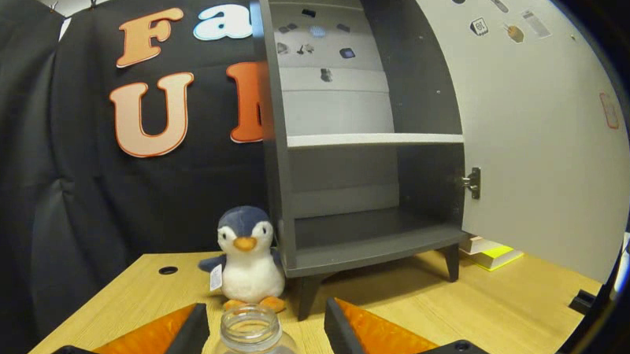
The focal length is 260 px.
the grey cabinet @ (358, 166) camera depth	0.651 m
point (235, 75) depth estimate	0.744 m
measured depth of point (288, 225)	0.347 m
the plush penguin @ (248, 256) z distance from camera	0.413 m
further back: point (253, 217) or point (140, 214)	point (140, 214)
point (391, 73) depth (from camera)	0.649 m
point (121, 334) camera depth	0.253 m
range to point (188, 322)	0.100 m
